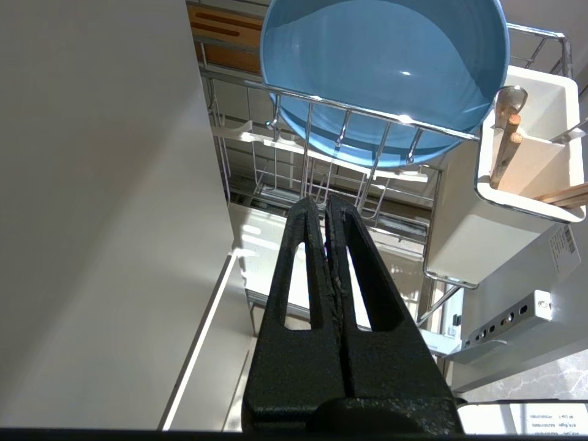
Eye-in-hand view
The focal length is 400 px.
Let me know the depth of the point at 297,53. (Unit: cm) 39.2 centimetres.
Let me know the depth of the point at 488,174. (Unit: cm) 33.0 centimetres.
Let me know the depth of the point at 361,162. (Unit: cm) 41.4 centimetres.
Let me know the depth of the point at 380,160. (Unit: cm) 41.0 centimetres.
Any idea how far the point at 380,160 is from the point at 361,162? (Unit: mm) 19 millimetres.
